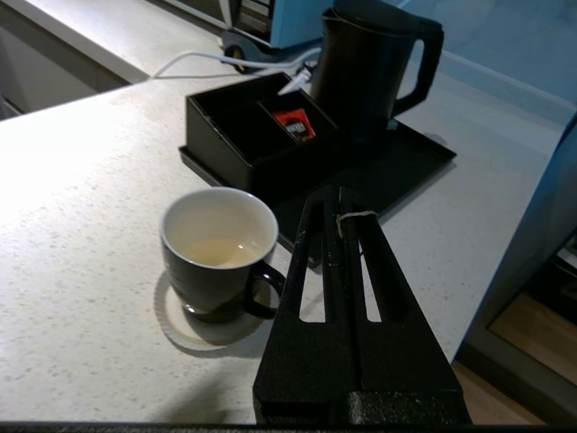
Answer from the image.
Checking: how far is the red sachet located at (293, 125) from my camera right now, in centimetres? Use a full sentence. The red sachet located at (293, 125) appears at a camera distance of 52.0 centimetres.
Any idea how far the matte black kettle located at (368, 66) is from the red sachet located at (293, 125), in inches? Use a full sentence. The matte black kettle located at (368, 66) and the red sachet located at (293, 125) sit about 4.7 inches from each other.
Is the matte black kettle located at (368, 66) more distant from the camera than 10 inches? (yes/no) Yes
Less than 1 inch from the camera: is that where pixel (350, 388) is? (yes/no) No
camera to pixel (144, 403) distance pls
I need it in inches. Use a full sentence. Pixel (144, 403) appears at a camera distance of 11.7 inches.
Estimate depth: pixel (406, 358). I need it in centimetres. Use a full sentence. The z-distance from the camera to pixel (406, 358) is 7.2 centimetres.
